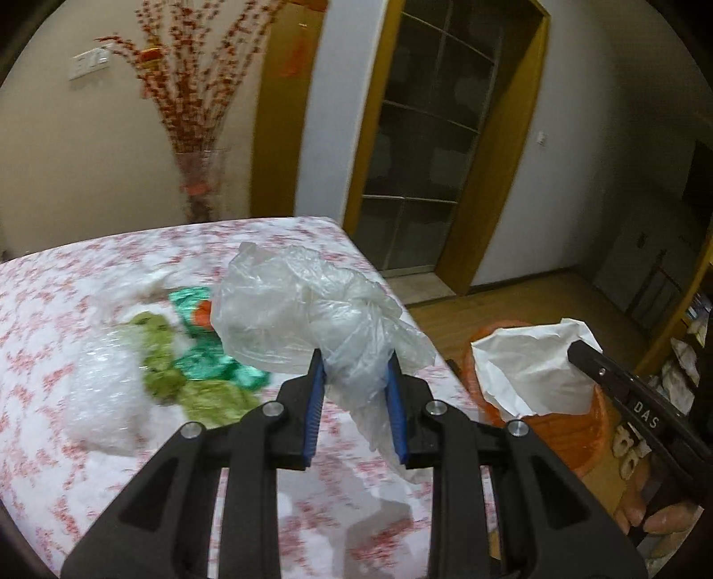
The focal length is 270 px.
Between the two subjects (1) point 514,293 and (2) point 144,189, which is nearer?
(2) point 144,189

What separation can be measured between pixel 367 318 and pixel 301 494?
0.158 meters

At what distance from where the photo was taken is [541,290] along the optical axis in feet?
7.233

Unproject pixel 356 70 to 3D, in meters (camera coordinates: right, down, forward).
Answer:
(0.008, -0.742, 0.699)

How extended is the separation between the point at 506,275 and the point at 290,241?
2066 millimetres

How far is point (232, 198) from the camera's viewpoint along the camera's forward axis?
82.1cm

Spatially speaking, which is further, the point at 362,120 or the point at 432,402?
the point at 362,120

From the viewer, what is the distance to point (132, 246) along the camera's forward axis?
371 mm

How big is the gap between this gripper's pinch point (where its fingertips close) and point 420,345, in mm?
34

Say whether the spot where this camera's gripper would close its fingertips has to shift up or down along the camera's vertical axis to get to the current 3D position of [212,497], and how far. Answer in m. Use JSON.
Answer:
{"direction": "down", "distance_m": 0.024}

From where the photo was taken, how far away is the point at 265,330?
11.9 cm

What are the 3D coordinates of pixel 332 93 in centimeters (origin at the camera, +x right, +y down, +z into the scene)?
(-7.3, -65.1, 72.9)

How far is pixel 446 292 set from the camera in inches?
72.12

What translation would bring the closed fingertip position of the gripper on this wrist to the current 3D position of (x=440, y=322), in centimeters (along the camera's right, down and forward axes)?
(50.9, 14.8, 143.3)

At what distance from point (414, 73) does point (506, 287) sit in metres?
1.795

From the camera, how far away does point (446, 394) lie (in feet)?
0.880

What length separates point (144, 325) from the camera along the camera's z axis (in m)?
0.228

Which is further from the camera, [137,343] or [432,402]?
[137,343]

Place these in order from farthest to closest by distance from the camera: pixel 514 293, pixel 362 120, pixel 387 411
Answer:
pixel 514 293 → pixel 362 120 → pixel 387 411

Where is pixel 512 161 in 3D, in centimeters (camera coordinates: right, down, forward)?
(90.1, -74.2, 124.5)

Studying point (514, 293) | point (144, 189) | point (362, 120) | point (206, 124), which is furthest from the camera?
point (514, 293)

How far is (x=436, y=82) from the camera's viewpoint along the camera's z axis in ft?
3.518

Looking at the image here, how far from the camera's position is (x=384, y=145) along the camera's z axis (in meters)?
1.232

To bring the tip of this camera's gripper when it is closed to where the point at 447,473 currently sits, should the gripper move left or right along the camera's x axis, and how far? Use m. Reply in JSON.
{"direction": "right", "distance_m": 0.023}

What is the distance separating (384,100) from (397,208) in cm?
62.6

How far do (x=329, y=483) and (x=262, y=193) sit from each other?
0.879m

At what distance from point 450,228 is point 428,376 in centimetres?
169.3
